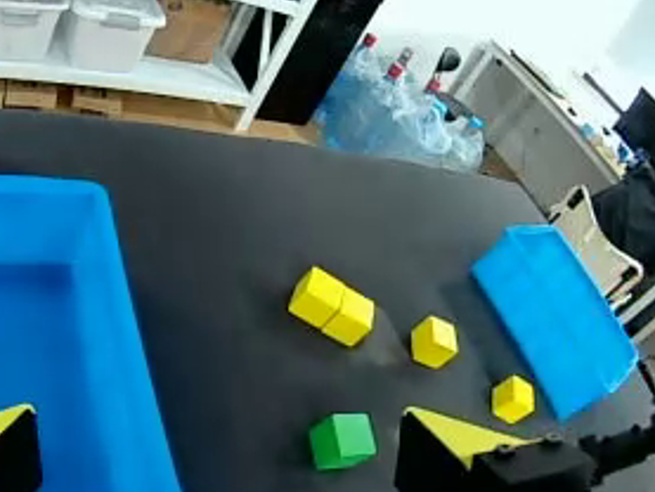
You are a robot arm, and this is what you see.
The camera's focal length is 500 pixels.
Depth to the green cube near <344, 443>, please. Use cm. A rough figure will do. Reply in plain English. It's roughly 30 centimeters from the lens.
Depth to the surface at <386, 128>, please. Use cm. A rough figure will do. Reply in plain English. It's roughly 197 centimeters from the lens.
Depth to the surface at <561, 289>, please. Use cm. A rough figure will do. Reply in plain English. It's roughly 66 centimeters from the lens.
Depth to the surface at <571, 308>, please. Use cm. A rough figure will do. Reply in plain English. It's roughly 65 centimeters from the lens.
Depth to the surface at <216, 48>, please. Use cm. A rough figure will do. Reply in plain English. It's roughly 172 centimeters from the lens.
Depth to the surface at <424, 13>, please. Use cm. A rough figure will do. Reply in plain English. It's roughly 231 centimeters from the lens.
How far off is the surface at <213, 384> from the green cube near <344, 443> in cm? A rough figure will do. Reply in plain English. My estimate is 9 centimeters.
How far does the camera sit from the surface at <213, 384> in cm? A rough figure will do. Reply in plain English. Depth: 31 centimeters.
